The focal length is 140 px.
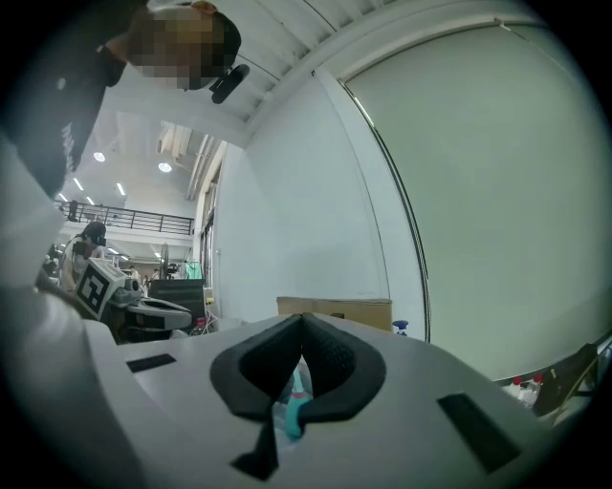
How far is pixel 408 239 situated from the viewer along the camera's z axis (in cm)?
40.3

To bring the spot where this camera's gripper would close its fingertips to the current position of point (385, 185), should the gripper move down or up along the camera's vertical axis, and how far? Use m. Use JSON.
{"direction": "up", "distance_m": 0.256}

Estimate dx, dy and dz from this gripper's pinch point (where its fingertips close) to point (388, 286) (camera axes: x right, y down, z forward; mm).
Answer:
(294, 98, 329)

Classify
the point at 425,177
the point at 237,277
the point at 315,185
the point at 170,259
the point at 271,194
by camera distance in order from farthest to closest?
1. the point at 170,259
2. the point at 237,277
3. the point at 271,194
4. the point at 315,185
5. the point at 425,177

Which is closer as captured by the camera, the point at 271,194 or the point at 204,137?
the point at 271,194

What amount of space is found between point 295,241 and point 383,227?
477 mm

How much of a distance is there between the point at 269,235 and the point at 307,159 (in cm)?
55.8

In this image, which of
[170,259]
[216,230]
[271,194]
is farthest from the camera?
[170,259]

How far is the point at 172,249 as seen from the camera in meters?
4.504

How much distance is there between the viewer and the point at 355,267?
54.4cm

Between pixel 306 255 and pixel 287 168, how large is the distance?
618 millimetres

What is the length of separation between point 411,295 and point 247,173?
1.702m

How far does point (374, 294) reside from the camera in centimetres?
47.6

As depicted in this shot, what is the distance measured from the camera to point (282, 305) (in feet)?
2.680

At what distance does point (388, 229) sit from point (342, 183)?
0.984ft

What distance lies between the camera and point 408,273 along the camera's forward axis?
391 mm

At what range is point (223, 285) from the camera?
5.533 ft

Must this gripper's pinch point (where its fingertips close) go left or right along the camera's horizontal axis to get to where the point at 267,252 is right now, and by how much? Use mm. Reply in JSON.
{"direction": "left", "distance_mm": 252}

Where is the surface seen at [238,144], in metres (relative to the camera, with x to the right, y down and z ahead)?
(-0.821, -1.220, 1.525)

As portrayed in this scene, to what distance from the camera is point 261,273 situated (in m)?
1.032

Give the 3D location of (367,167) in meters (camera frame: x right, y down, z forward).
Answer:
(0.257, -0.298, 0.517)

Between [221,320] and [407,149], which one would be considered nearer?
[407,149]

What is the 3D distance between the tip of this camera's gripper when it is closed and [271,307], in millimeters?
926

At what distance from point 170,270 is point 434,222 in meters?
2.991

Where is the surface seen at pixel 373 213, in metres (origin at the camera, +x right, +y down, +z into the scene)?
(0.262, -0.106, 0.508)

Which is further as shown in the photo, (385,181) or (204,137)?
(204,137)

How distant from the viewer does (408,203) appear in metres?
0.447
